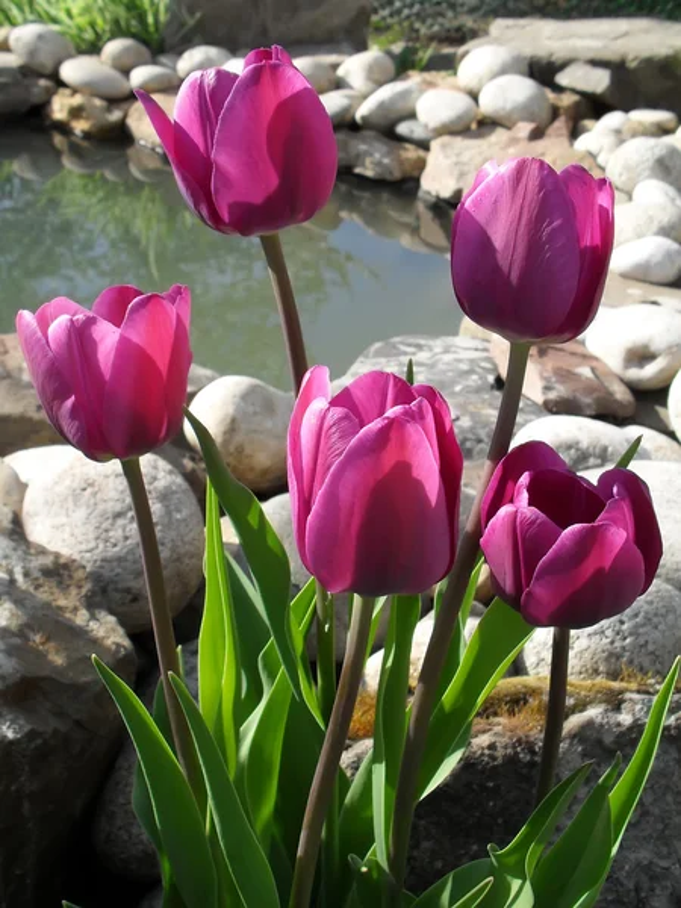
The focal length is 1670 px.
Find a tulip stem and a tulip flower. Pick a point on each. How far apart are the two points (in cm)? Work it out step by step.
Tulip stem: pixel (448, 625), depth ≈ 49.2 cm
Tulip flower: pixel (373, 485), depth ≈ 44.7 cm
Difference across the image ≈ 4.8 cm
Depth difference = 49.2 − 44.7 = 4.5 cm
Distance = √(difference across the image² + depth difference²) = √(4.8² + 4.5²) = 6.6 cm
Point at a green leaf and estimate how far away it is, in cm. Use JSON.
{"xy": [256, 550], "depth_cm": 54.1}
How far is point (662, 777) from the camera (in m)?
0.711
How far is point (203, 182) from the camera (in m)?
0.512
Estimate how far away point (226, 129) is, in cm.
49.3
